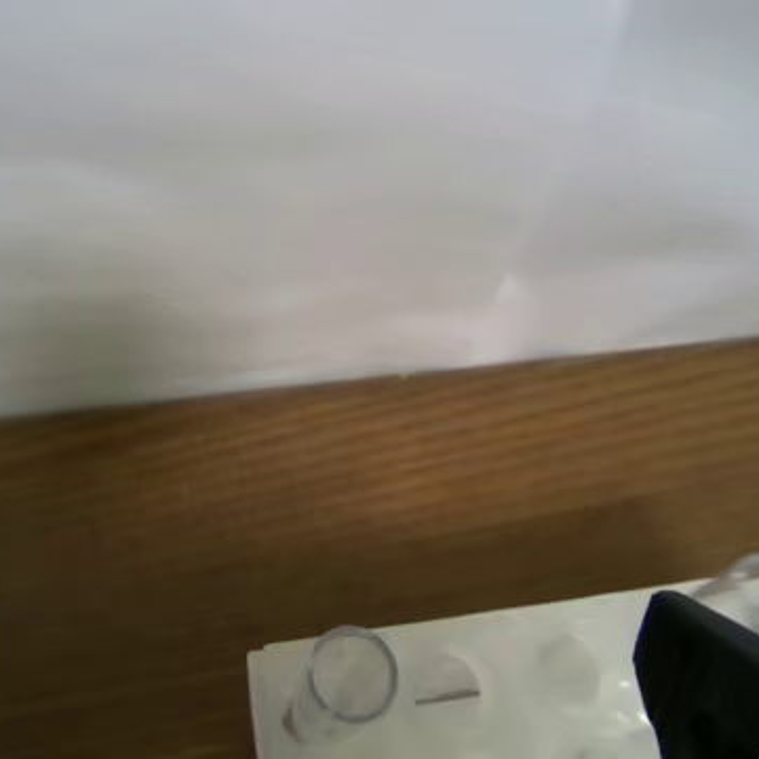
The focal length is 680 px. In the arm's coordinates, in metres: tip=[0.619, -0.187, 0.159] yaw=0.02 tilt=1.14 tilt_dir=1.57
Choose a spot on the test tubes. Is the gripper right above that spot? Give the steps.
Test tubes: at (355, 673)
Spot straight below the gripper: (290, 744)
Error right in the image: about 0.014 m
Error up in the image: about 0.015 m
Image right, in the arm's axes = (cos(yaw), sin(yaw)) = (cos(0.02), sin(0.02)) = (1.000, 0.020)
Image up, in the arm's axes = (-sin(yaw), cos(yaw)) = (-0.020, 1.000)
Move = error right * image right + error up * image up = 0.014 * (1.000, 0.020) + 0.015 * (-0.020, 1.000) = (0.014, 0.015) m
Target = tip + move = (0.619, -0.187) + (0.014, 0.015) = (0.633, -0.172) m
Distance to move = sqrt(0.014^2 + 0.015^2) = 0.021 m
Lined up (within 0.02 m)? 0.021 >= 0.02, so no
